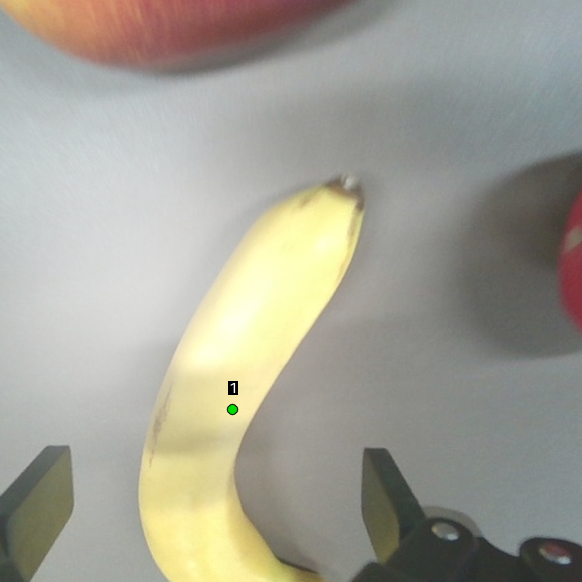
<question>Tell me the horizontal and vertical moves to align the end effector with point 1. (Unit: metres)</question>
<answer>right: 0.005m; up: 0.020m</answer>
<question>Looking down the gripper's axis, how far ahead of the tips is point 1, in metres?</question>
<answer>0.007m</answer>
